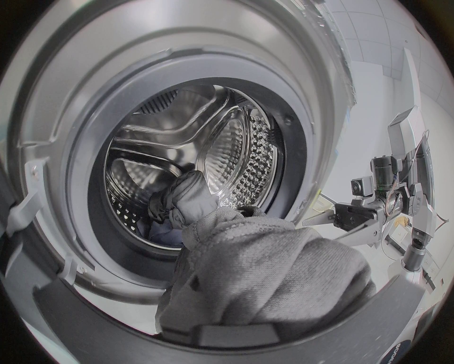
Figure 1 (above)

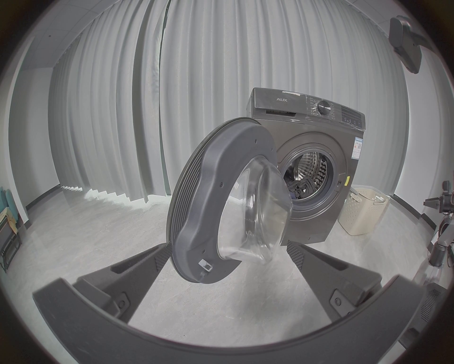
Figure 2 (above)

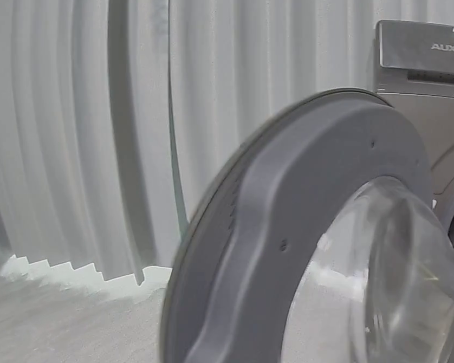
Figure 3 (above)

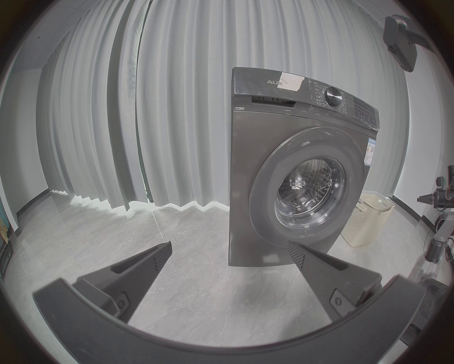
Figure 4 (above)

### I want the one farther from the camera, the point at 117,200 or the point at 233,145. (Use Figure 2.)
the point at 117,200

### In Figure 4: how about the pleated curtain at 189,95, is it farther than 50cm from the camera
yes

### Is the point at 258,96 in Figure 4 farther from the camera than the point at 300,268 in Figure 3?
yes

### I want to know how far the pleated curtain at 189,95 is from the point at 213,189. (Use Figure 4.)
approximately 74.2cm

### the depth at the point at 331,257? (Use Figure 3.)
approximately 19.7cm

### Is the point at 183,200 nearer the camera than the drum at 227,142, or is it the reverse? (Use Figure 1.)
the point at 183,200

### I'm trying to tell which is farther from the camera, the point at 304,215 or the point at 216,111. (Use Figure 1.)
the point at 216,111

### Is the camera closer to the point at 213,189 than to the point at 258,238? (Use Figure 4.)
no

